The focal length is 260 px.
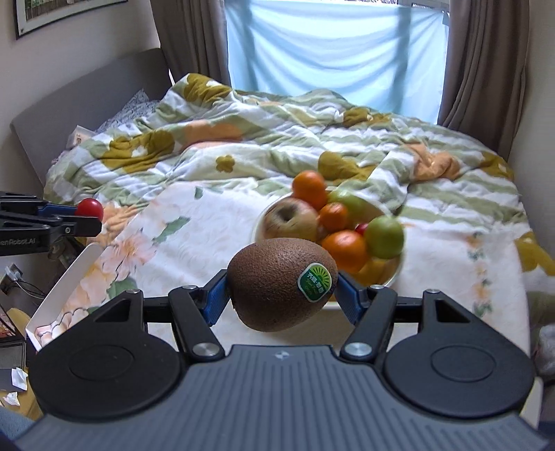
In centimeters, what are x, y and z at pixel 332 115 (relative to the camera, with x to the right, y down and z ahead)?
(22.2, -42.0, 103.6)

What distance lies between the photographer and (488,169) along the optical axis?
754mm

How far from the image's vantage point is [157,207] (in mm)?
424

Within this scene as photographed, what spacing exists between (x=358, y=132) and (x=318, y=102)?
0.27m

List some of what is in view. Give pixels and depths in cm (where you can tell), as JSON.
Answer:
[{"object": "tomato", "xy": [89, 208]}, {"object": "green sticker", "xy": [314, 282], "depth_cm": 11.6}, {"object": "brown kiwi", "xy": [280, 284], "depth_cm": 11.2}]

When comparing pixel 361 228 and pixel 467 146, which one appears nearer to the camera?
pixel 361 228

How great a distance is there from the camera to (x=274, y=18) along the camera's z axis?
46.46 inches

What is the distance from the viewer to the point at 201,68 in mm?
1336

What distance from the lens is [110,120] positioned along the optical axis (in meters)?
1.06

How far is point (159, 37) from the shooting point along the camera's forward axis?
48.72 inches

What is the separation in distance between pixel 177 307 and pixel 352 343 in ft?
0.19

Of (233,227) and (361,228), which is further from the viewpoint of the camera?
(233,227)

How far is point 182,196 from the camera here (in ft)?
1.46

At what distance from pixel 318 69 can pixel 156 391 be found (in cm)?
156.1

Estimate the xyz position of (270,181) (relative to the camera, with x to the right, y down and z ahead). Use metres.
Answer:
(-0.030, -0.094, 0.761)

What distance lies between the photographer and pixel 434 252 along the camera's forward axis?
32.1 cm

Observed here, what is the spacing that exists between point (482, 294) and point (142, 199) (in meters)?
0.88

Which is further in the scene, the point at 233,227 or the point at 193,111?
the point at 193,111
